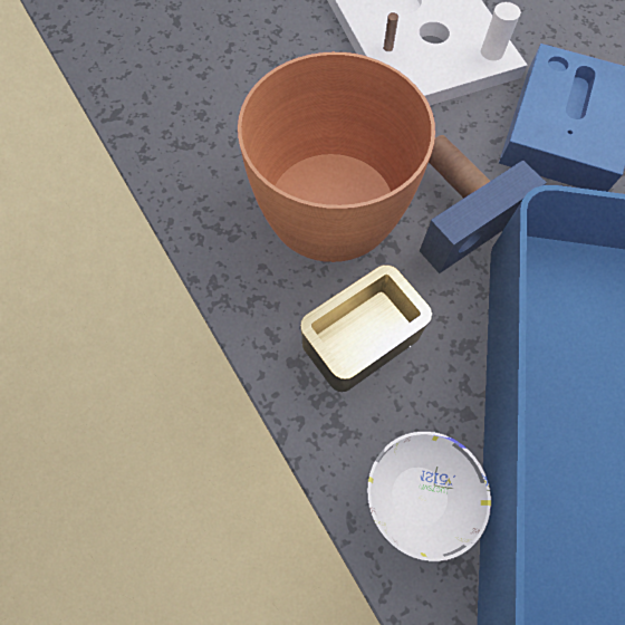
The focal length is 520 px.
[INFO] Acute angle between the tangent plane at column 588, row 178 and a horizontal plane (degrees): 90
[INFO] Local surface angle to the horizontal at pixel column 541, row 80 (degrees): 0
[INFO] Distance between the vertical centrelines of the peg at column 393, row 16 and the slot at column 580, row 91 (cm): 19.3
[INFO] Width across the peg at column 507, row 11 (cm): 2.4
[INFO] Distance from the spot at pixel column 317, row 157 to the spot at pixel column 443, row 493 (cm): 32.2
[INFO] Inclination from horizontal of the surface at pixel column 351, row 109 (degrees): 83
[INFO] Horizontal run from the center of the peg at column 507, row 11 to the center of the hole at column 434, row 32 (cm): 6.4
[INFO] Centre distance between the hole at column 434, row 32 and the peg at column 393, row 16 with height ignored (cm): 5.4
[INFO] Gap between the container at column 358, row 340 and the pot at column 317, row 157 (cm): 2.4
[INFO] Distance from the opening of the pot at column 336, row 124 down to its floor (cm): 10.4
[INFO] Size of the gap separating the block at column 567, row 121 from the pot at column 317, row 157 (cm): 10.1
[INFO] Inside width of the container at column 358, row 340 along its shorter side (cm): 4.4
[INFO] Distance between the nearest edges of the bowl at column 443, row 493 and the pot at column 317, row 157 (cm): 15.3
